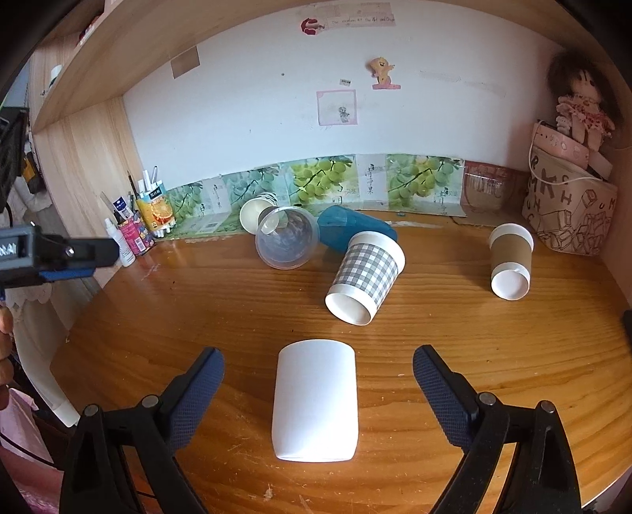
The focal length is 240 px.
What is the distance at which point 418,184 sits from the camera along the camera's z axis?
0.427m

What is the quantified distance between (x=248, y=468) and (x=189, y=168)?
2.003 ft

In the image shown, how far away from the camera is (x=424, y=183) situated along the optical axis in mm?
423

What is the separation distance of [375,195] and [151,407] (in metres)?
0.492

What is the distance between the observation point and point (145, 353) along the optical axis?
0.263 m

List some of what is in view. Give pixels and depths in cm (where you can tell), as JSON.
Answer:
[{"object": "white cup", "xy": [315, 399]}, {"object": "table", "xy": [494, 356], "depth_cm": 19.5}, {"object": "blue cup", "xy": [354, 231]}, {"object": "brown-sleeved cup", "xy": [510, 261], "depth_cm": 22.1}, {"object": "clear plastic cup", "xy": [286, 239]}, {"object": "checked paper cup", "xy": [365, 279], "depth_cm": 23.2}]

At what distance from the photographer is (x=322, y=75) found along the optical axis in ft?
1.056

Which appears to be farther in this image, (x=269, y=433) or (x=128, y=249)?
(x=128, y=249)

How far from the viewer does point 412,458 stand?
145 mm

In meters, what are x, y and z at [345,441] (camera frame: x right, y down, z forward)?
(0.016, 0.105, 0.132)

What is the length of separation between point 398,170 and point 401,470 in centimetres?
46.3

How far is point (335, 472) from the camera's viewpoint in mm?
148

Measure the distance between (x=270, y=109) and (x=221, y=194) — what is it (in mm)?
242

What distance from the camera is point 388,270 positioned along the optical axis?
0.246 m

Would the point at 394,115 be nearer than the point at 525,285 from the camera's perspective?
No

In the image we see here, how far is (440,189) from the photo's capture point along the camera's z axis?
420 mm

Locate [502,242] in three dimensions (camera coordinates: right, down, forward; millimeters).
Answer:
(232, -47, 244)

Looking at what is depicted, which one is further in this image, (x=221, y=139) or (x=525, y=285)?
(x=221, y=139)
